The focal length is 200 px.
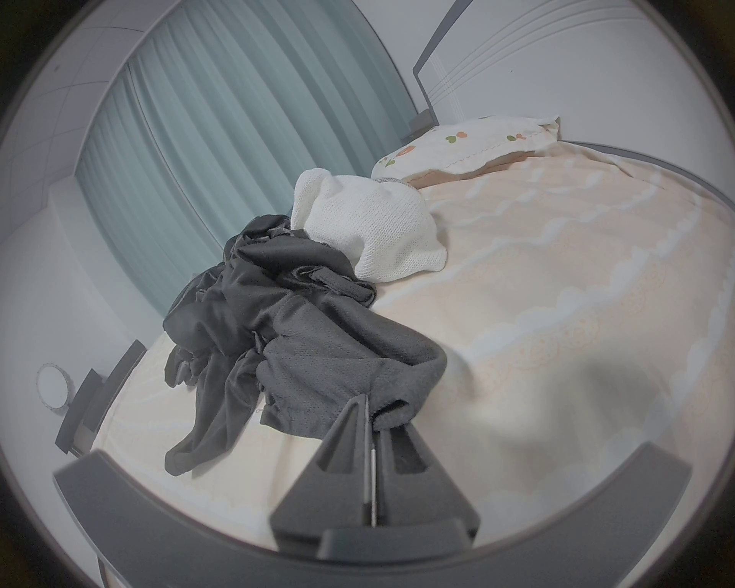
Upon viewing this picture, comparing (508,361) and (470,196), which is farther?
(470,196)

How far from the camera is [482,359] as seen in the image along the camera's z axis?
95 millimetres

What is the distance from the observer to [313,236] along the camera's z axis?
0.609 ft

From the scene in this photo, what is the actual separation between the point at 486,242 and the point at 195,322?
306mm

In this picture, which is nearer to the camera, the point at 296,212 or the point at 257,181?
the point at 296,212

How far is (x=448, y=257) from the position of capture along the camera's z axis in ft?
0.58

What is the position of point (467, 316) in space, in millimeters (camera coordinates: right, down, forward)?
(66, 14, 121)

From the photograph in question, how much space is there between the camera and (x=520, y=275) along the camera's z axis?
0.395ft

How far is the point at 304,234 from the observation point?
190mm

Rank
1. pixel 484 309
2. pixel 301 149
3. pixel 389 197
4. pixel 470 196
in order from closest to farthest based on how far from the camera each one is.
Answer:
1. pixel 484 309
2. pixel 389 197
3. pixel 470 196
4. pixel 301 149

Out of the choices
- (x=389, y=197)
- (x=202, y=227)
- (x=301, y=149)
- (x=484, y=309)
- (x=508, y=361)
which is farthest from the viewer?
(x=202, y=227)

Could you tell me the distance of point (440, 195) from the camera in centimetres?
29.7

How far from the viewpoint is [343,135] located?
1029 millimetres

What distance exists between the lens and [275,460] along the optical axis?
9.8 centimetres

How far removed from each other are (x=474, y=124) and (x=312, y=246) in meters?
0.46

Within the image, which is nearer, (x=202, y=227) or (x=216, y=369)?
(x=216, y=369)

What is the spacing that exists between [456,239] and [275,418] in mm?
224

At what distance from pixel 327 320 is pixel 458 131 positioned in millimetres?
466

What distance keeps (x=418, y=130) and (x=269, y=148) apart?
0.92m

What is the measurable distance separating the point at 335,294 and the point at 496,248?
0.15m

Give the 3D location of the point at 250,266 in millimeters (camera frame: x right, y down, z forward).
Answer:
(-98, -24, 152)

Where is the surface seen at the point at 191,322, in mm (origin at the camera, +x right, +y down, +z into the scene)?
(-189, 30, 170)

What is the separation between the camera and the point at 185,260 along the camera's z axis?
143.9cm
